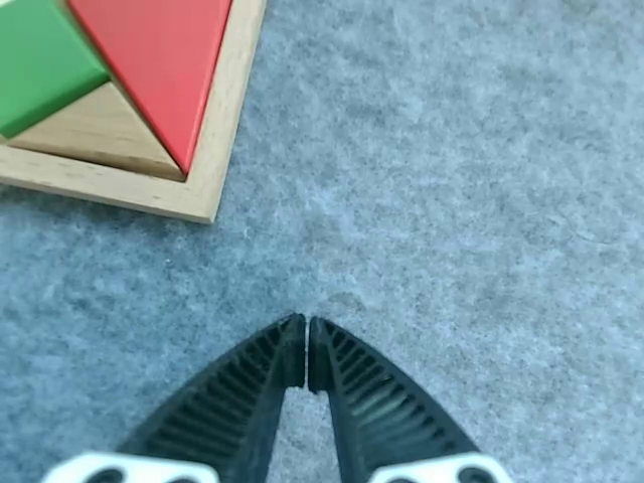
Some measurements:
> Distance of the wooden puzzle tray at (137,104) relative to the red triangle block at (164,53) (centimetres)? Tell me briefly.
Close to 1.8 centimeters.
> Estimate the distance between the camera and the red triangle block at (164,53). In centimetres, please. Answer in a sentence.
It's roughly 13.9 centimeters from the lens.
